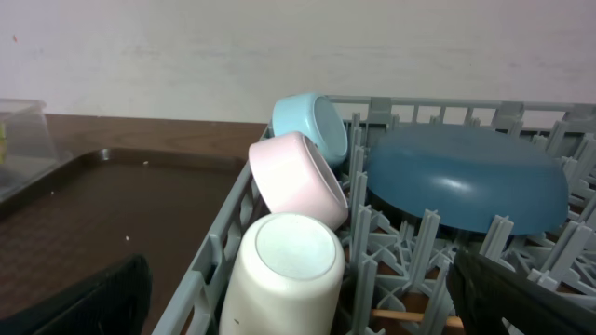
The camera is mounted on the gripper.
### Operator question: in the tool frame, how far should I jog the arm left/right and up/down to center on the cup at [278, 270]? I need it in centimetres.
In the tool frame, pointing the fingers straight at the cup at [278, 270] calls for a shift of 0.8 cm to the left and 3.6 cm down.

